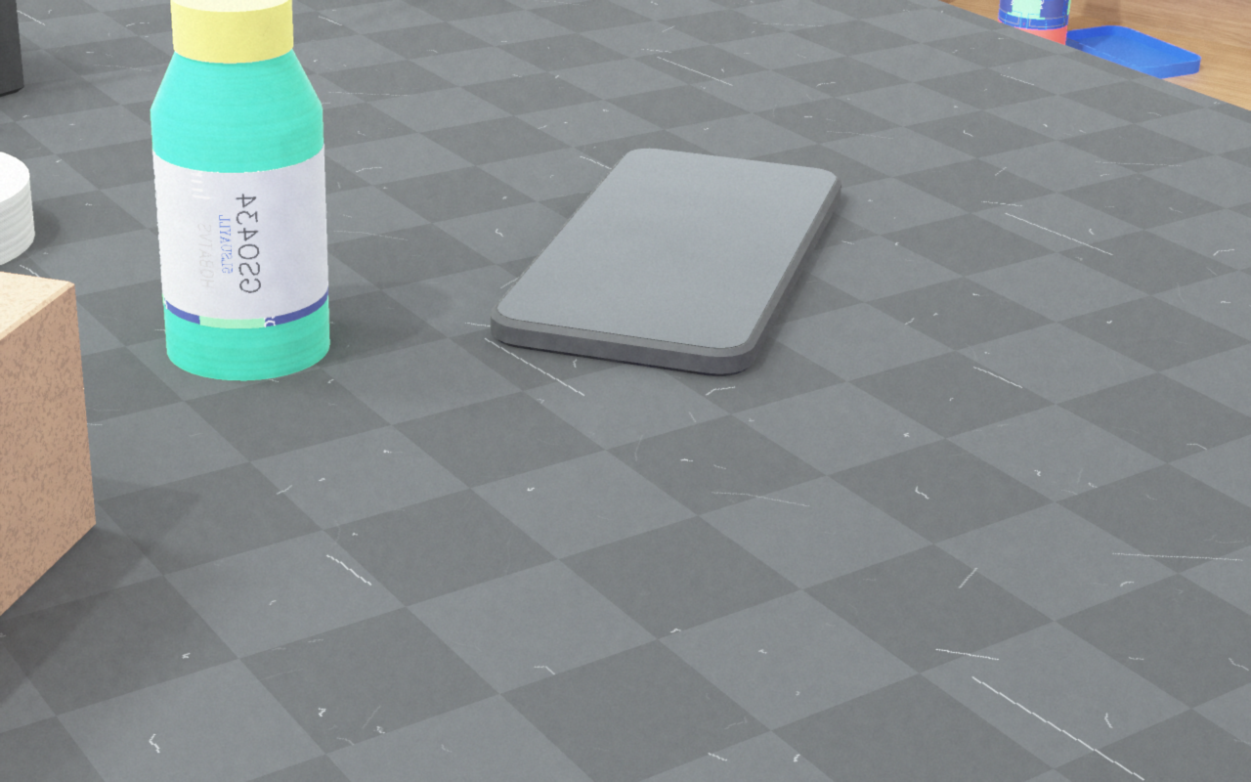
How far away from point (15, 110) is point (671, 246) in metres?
0.265

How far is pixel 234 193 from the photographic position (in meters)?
0.528

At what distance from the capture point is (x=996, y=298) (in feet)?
2.026

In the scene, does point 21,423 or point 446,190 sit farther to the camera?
point 446,190

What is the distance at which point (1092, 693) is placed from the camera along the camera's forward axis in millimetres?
431

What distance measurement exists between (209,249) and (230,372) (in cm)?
3.5

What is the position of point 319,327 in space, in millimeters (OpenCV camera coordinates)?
(-82, -17, 560)

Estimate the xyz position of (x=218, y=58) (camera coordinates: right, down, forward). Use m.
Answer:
(-0.101, -0.083, 0.520)

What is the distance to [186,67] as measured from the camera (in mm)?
524

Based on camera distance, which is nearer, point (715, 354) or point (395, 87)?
point (715, 354)

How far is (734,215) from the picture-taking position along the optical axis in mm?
649

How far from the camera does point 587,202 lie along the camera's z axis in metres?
0.655

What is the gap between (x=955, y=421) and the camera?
543 mm

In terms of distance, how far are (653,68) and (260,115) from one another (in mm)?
312

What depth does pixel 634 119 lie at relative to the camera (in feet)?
2.481

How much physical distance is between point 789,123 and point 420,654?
0.370 metres

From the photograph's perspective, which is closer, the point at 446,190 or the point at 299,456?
the point at 299,456

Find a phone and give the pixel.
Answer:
[671,263]
